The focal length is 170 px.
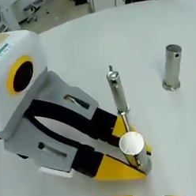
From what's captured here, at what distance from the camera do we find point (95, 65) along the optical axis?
300 mm

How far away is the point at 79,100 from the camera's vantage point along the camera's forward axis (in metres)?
0.159

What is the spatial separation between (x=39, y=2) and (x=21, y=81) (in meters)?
4.525

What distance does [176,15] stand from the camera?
37.1cm

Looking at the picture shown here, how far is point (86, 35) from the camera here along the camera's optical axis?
0.392 meters

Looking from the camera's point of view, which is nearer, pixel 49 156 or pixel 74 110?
pixel 49 156

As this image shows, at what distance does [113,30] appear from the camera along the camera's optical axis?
0.375 meters

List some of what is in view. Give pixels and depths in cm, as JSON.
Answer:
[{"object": "held pin", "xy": [133, 147], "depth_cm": 11.5}]

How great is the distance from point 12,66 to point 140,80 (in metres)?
0.189

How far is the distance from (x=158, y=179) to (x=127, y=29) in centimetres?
32.1

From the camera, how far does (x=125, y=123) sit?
0.152 meters

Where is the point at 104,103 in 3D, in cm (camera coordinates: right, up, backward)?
(0.9, -0.8, -23.5)

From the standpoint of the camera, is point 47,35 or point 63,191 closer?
point 63,191

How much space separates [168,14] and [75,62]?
0.275m

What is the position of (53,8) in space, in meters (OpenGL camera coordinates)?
(-1.224, 2.221, -3.660)

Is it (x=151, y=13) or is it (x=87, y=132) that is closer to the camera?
(x=87, y=132)

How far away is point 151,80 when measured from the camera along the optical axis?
0.240m

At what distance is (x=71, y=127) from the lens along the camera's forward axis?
22.6 centimetres
